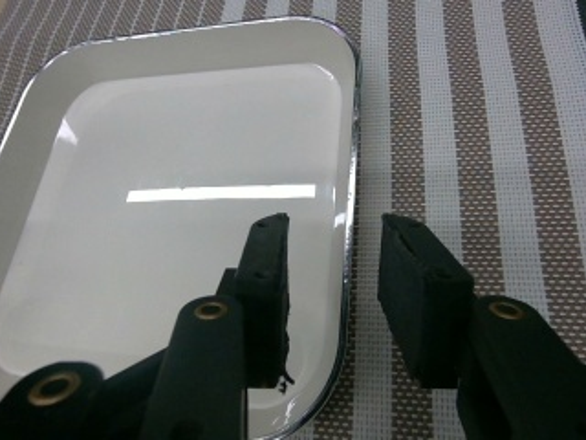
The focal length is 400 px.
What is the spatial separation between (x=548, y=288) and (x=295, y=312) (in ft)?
0.256

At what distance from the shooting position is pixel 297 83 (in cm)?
16.7

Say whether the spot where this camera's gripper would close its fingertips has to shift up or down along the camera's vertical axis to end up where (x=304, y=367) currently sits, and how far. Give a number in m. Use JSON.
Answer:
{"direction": "down", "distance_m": 0.040}

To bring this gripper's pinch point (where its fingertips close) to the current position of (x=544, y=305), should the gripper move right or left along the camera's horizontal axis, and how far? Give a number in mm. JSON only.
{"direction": "right", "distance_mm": 64}

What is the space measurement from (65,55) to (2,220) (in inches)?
3.10

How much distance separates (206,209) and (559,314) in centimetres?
12.3

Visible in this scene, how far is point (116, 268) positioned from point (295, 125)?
0.296ft

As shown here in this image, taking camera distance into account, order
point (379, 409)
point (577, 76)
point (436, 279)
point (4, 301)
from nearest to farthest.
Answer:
point (436, 279), point (379, 409), point (577, 76), point (4, 301)

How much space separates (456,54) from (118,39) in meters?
0.145

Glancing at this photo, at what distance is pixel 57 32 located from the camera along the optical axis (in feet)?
0.729

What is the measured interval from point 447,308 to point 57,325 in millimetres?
147

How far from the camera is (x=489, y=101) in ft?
0.471

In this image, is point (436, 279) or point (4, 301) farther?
point (4, 301)

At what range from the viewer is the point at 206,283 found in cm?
14.2

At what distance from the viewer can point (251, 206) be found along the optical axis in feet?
0.497

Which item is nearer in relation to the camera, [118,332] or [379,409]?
[379,409]

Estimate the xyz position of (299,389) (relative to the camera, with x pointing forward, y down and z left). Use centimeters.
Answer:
(12.0, 5.1, -0.2)

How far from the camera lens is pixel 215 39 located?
172mm

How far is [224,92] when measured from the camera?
17.5 centimetres

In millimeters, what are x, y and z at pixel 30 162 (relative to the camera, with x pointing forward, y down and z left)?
(179, -26, 117)

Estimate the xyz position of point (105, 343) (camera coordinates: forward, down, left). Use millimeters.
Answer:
(146, 45, 68)

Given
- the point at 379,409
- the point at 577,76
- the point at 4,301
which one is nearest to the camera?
the point at 379,409

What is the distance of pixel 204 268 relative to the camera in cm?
14.7

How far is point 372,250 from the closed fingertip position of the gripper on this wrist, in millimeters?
28

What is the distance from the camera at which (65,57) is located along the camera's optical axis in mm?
183

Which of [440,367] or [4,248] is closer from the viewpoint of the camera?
[440,367]

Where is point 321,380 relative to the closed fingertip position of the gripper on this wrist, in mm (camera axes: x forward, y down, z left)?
(5, 41, 2)
